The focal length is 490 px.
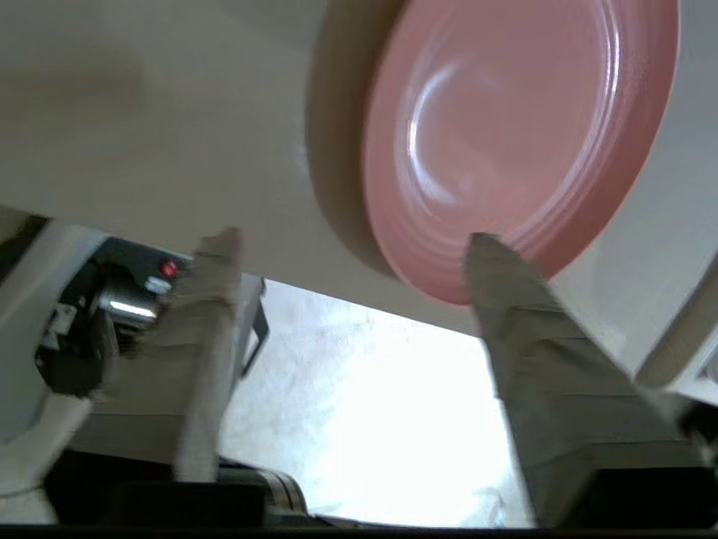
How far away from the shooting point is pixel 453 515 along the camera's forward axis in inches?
91.21

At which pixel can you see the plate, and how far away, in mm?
(509, 135), 265 mm

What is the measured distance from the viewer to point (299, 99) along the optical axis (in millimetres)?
198

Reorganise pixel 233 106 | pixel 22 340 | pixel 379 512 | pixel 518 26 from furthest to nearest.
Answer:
pixel 379 512 > pixel 22 340 > pixel 518 26 > pixel 233 106

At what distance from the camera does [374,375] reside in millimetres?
1645

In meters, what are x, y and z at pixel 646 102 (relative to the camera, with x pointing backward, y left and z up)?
(-0.287, -0.162, 0.095)

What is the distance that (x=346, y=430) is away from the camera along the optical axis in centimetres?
169.4

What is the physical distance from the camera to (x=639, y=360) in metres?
0.489

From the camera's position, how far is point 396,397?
1.748 m

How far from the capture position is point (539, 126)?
0.272m

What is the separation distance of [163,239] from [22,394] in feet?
3.105

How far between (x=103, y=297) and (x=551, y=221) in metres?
0.839

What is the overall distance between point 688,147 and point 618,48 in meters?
0.148

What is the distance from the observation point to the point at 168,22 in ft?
0.532

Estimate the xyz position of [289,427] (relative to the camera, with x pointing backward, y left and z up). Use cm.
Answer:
(-155.1, 22.9, -51.5)

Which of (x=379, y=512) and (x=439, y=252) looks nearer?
(x=439, y=252)

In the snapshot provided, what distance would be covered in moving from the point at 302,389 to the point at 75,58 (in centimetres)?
143.4

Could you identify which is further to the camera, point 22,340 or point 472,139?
point 22,340
